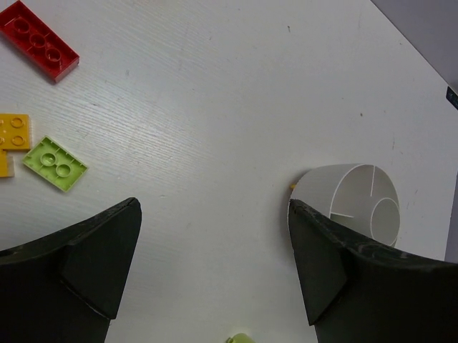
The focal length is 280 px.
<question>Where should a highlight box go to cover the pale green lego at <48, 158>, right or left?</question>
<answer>left</answer>
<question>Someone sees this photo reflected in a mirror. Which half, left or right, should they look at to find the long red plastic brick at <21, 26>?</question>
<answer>right</answer>
